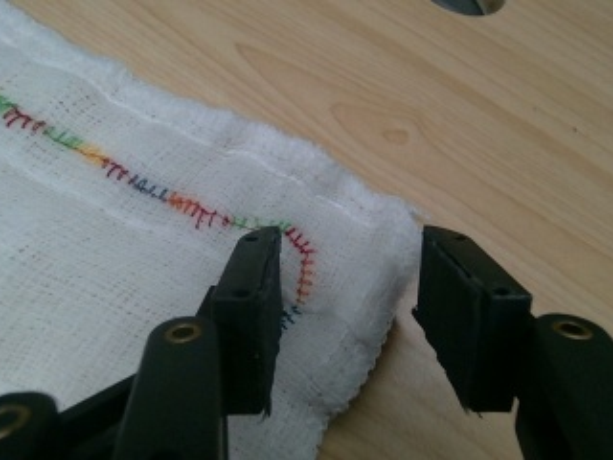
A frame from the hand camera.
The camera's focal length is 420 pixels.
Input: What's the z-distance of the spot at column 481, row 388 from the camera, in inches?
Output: Its depth is about 2.8 in.
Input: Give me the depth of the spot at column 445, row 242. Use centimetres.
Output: Looks like 8.6 cm.
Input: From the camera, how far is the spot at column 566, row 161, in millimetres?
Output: It's about 153 mm away.
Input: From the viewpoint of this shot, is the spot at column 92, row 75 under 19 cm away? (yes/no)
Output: yes
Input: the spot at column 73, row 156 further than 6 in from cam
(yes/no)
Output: no
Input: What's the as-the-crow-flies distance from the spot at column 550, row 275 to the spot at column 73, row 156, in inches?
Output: Close to 5.9 in.
